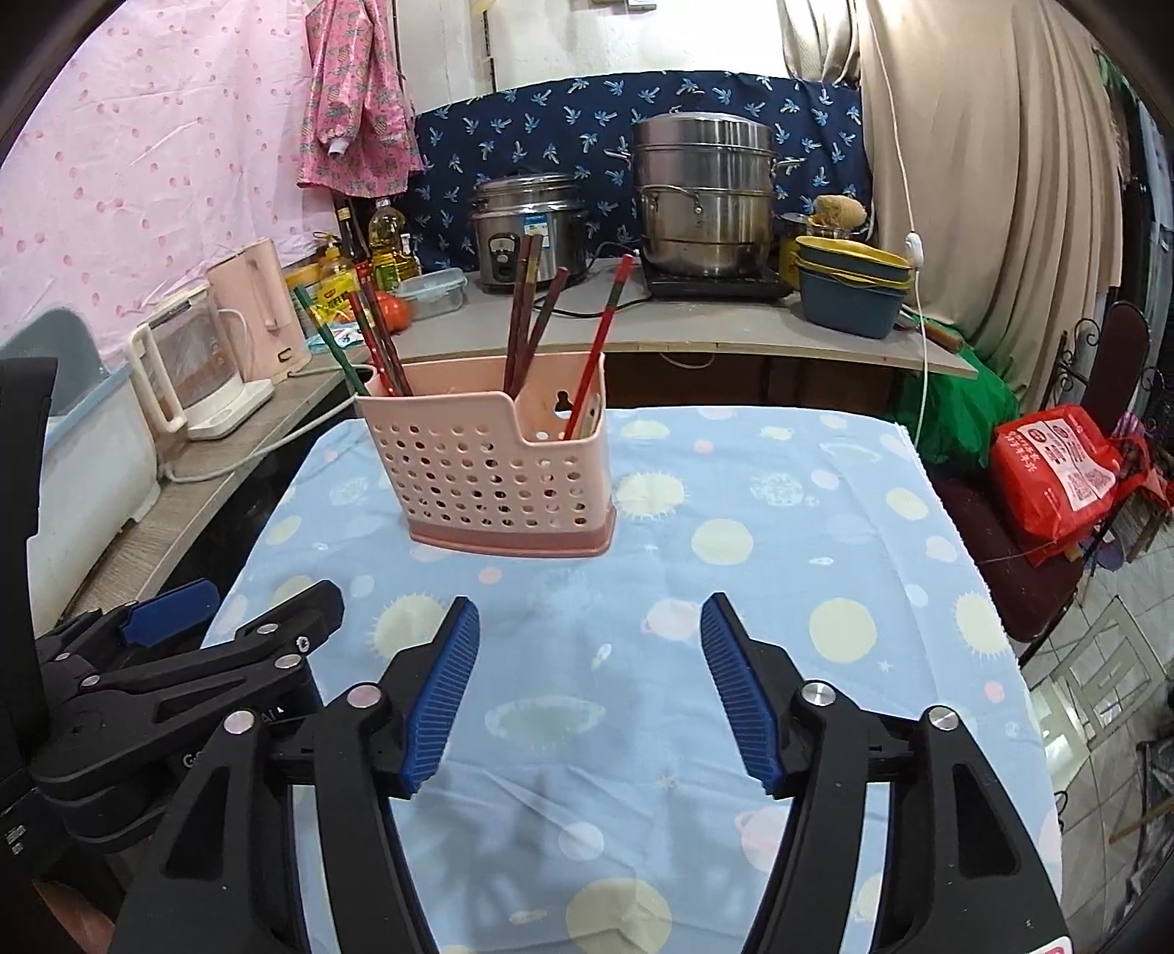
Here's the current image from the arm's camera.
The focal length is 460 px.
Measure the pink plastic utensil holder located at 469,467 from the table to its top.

14.2 cm

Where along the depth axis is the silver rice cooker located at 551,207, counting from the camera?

80.1 cm

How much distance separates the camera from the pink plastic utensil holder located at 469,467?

32.6 cm

